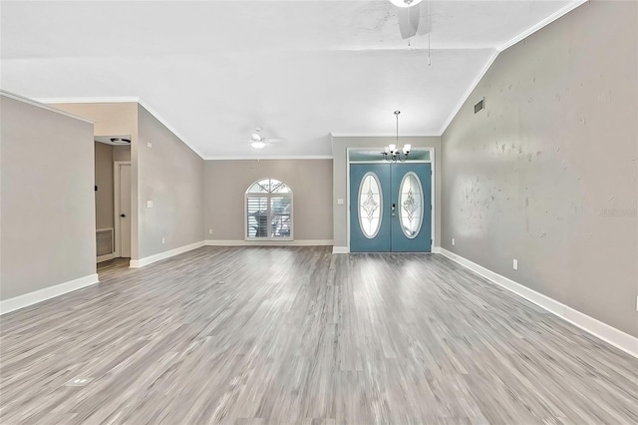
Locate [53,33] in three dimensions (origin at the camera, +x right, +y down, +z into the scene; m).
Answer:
(-3.50, -2.36, 3.96)

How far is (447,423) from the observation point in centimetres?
161

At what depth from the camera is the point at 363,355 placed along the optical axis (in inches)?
93.7

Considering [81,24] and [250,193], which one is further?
[250,193]

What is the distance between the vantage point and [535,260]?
365 centimetres

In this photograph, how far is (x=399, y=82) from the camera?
17.5 feet

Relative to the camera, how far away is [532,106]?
3740 millimetres

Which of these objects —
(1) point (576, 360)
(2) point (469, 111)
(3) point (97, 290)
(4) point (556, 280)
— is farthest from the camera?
(2) point (469, 111)

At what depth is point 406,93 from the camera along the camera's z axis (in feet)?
18.6

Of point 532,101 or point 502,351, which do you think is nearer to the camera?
point 502,351

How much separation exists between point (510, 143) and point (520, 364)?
123 inches

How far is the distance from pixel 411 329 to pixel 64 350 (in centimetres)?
303

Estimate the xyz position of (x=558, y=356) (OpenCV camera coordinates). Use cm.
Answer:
(189, 114, 237)

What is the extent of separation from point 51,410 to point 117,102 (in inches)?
224

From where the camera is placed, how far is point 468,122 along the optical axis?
5691mm

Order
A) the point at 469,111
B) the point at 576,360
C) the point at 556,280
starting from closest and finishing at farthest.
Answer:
the point at 576,360, the point at 556,280, the point at 469,111

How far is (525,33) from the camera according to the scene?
149 inches

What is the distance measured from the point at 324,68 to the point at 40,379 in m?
5.01

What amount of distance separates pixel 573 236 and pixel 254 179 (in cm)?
762

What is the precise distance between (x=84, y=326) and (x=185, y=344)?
1.27m

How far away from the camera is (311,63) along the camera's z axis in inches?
191

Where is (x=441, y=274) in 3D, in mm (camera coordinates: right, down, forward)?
(2088, 1065, 5137)

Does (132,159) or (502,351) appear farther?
(132,159)
